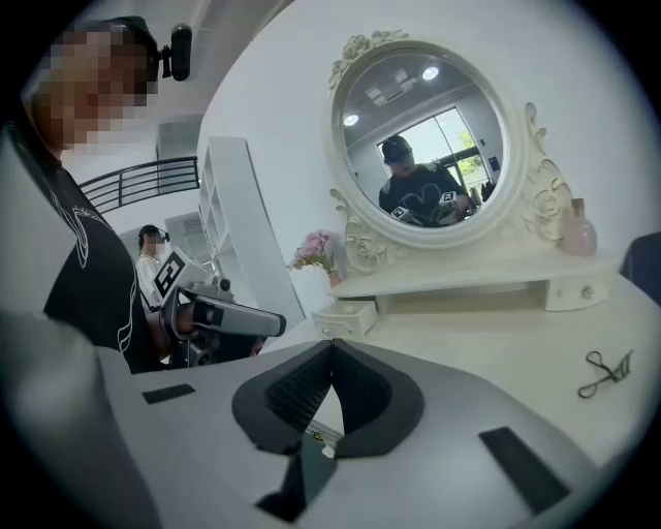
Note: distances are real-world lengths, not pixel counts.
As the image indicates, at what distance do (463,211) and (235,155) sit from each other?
1.174 metres

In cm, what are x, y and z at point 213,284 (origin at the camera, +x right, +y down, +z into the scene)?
(-17.0, 2.9, 19.4)

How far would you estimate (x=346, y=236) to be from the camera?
53.9cm

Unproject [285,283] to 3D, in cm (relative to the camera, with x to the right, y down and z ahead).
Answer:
(-27.7, 11.6, 93.0)

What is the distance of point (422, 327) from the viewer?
1.029ft

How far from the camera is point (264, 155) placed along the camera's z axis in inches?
29.32

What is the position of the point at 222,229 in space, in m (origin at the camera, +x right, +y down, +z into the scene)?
(-0.706, -0.227, 0.888)

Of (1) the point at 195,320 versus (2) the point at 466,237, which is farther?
(2) the point at 466,237

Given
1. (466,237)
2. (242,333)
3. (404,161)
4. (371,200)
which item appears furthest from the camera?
(371,200)

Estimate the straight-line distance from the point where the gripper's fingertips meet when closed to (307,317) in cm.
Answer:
93.9

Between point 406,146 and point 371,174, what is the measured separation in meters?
0.131

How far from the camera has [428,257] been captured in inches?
15.23

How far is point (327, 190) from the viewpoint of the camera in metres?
0.556

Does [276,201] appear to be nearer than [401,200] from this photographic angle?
No

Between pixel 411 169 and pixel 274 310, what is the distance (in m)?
0.904

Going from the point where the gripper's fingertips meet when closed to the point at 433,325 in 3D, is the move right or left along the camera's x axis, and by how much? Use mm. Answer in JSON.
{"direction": "right", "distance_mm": 236}

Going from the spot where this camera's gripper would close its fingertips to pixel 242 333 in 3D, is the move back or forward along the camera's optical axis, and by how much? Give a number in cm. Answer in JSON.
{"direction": "forward", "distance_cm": 3.7}

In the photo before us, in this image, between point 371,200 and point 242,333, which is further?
point 371,200

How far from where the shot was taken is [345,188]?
1.522 feet

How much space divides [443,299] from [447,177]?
323 mm

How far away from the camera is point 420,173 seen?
34.9 cm

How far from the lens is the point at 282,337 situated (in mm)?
498

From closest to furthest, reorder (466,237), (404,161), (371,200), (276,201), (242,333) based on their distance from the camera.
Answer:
(242,333)
(466,237)
(404,161)
(371,200)
(276,201)

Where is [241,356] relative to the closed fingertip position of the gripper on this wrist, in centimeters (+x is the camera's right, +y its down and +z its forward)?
(-10.7, 6.4, 6.0)

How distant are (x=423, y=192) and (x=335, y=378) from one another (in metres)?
0.451

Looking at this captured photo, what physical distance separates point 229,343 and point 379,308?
371mm

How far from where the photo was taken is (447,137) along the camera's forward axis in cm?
27.0
